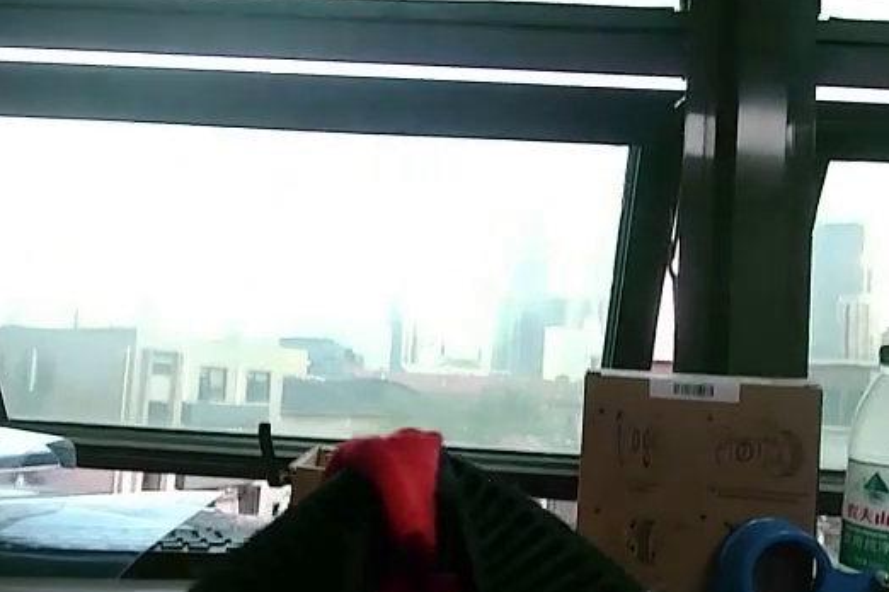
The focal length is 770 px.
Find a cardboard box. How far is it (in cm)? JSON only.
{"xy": [690, 456], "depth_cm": 61.2}
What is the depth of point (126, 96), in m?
0.869
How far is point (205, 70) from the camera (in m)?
0.864
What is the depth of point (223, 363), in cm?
96.9
